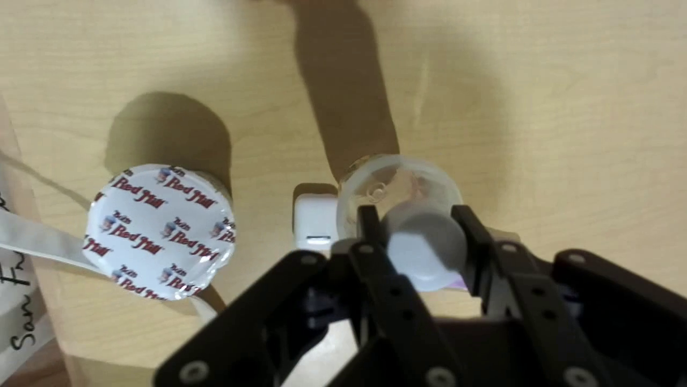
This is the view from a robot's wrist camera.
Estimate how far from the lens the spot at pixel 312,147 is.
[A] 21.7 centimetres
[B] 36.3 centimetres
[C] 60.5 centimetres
B

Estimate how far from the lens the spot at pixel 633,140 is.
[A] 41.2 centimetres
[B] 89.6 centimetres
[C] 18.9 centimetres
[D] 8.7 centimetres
A

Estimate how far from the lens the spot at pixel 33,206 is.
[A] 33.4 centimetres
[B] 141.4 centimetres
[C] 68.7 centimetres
A

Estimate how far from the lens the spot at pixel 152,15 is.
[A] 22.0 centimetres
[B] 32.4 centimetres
B

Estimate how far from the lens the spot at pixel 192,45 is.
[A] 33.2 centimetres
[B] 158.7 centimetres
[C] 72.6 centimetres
A

